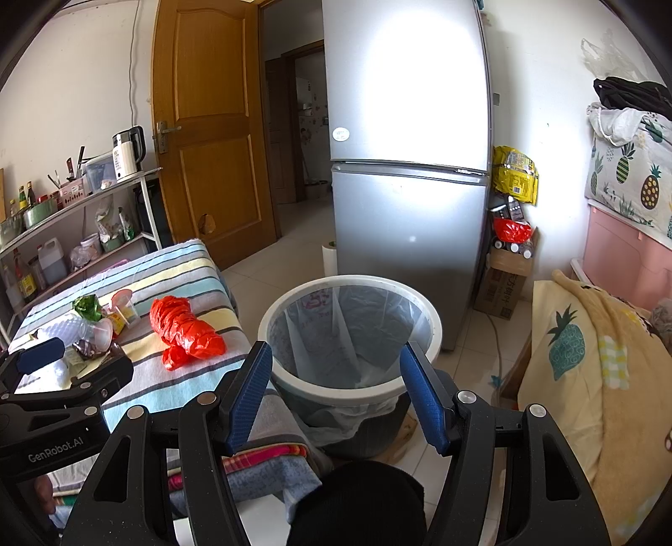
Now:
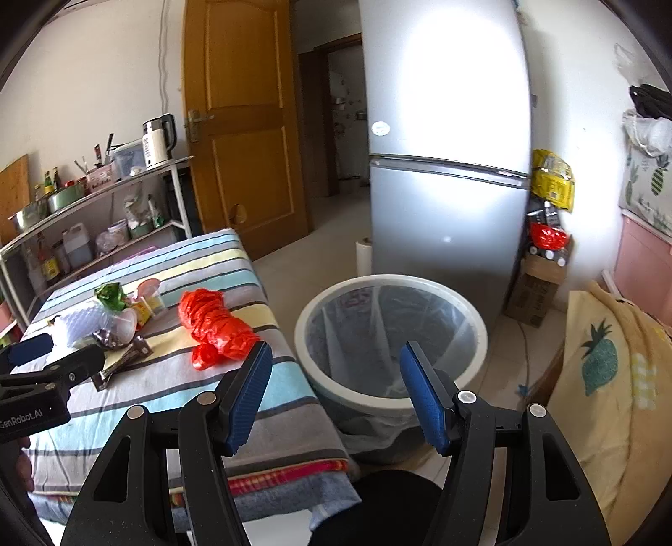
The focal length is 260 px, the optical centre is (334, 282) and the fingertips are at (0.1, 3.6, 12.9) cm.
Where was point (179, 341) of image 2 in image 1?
[151, 346]
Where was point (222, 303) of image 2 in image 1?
[188, 308]
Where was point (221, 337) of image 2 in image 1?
[187, 338]
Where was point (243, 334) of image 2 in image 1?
[207, 335]
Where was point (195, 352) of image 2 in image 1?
[165, 354]
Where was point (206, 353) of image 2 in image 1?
[176, 355]
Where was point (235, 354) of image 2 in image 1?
[201, 353]
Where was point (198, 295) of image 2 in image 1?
[166, 302]
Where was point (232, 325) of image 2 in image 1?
[197, 327]
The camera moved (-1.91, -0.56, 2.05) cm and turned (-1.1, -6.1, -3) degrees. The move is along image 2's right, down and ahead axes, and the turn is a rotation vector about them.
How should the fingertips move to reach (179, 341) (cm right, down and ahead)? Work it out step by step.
In image 1: (151, 346)
Lens distortion: too large to triangulate
Depth by eye ≈ 24.8 cm
Right of the camera ≈ -17.4 cm
Down from the camera ≈ 6.6 cm
Offset = (right, down, depth) − fingertips = (-17.4, 6.6, 24.8) − (0.1, 3.6, 12.9) = (-17.5, 3.0, 11.9) cm
If I closed now, would that point be between the fingertips? no
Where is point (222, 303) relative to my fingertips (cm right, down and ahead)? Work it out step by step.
In image 1: (188, 308)
Lens distortion: too large to triangulate
Depth by eye ≈ 24.6 cm
Right of the camera ≈ -11.4 cm
Down from the camera ≈ 2.1 cm
Offset = (right, down, depth) − fingertips = (-11.4, 2.1, 24.6) − (0.1, 3.6, 12.9) = (-11.5, -1.5, 11.7) cm
If I closed now, would that point be between the fingertips? no
